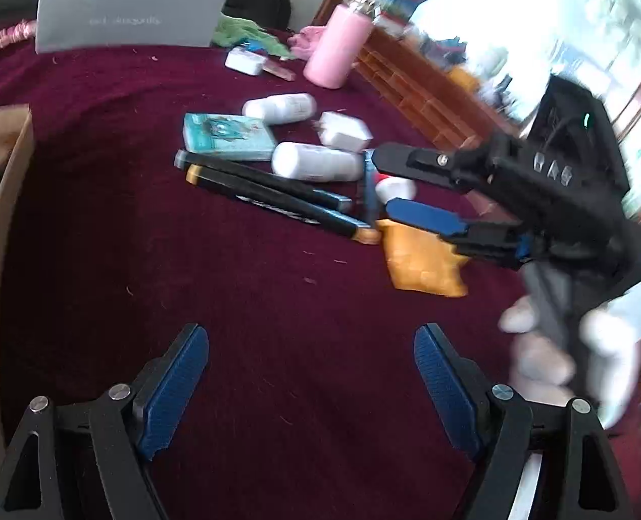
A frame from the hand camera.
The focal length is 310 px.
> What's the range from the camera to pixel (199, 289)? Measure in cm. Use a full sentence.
The range from the camera to pixel (199, 289) is 17.6 cm.
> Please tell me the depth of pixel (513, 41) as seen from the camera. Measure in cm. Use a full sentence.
Measured from the camera, pixel (513, 41) is 74.5 cm away.
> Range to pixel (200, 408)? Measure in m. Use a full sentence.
Relative to the camera, pixel (200, 408) sits at a depth of 0.137 m.
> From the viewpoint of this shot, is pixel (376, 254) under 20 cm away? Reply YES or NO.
NO.
